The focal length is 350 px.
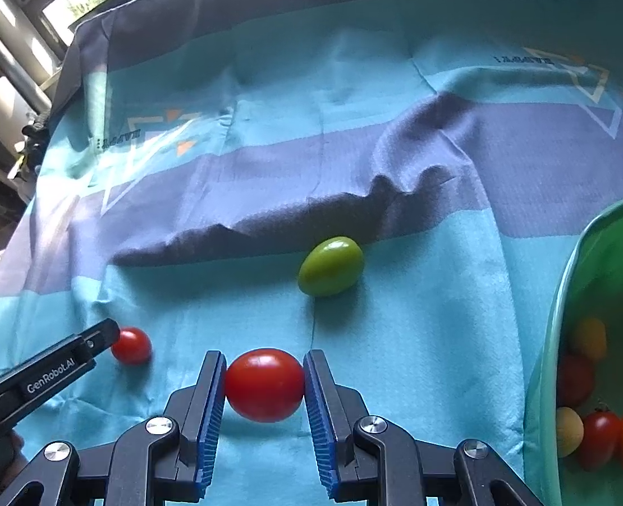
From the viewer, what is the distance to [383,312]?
0.693 ft

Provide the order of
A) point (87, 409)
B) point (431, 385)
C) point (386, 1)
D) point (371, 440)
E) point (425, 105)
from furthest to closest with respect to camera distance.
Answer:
point (386, 1)
point (425, 105)
point (87, 409)
point (431, 385)
point (371, 440)

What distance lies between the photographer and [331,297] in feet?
0.75

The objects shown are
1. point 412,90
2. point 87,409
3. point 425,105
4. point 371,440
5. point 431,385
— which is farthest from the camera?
point 412,90

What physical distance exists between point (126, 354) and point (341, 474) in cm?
21.2

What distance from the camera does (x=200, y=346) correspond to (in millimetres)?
231

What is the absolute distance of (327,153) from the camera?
0.32m

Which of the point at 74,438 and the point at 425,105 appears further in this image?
the point at 425,105

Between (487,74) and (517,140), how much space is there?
0.10 m

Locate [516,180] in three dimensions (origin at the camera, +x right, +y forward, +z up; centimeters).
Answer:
(16.4, 23.6, 5.8)

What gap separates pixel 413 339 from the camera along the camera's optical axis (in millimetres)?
194

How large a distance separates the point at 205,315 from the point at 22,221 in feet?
1.55

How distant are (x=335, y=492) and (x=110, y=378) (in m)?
0.23

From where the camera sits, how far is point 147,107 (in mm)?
471

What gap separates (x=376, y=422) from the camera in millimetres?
79

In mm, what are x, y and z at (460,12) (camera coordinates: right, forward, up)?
(222, 369, 338)

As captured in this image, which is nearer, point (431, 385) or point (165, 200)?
point (431, 385)

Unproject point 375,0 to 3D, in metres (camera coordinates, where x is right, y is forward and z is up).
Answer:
(0.103, 0.388, 0.354)

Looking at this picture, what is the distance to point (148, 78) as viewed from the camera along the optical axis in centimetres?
46.4

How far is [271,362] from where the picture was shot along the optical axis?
4.27 inches

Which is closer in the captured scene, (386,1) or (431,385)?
(431,385)

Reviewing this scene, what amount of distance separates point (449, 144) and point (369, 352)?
0.17 meters

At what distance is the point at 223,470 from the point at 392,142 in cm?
25.9
